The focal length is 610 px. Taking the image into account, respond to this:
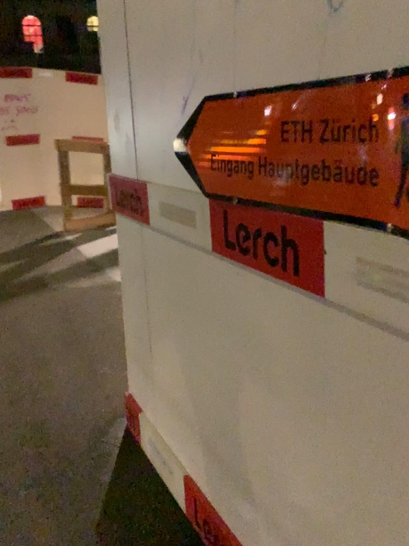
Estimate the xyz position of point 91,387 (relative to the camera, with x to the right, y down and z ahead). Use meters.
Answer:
(-0.57, 0.58, 3.12)

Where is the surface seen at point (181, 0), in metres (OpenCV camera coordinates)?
(-0.06, -0.70, 1.52)

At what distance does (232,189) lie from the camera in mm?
1365

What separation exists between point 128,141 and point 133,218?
0.28 m

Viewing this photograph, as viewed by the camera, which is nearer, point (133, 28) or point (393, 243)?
point (393, 243)

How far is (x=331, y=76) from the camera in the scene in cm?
104

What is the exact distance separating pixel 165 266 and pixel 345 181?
1.06 m

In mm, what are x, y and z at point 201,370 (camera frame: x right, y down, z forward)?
(-8, 288, 1819)

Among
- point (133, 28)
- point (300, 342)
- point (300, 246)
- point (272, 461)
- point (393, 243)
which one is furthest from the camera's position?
point (133, 28)

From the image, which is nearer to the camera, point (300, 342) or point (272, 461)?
point (300, 342)

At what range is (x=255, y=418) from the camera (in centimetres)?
152

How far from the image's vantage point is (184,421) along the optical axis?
79.2 inches

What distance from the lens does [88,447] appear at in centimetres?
257

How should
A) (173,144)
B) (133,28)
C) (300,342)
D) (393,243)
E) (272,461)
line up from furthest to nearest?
(133,28) > (173,144) > (272,461) > (300,342) > (393,243)

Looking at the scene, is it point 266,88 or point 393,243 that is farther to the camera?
point 266,88

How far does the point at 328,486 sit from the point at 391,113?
770 mm

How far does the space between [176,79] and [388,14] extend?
866 mm

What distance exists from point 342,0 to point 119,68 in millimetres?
1240

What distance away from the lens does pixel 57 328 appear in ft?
13.1

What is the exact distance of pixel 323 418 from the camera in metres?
1.24

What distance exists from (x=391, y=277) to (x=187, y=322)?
1012mm

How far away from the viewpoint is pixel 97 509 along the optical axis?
218 centimetres

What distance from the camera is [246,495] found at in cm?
165
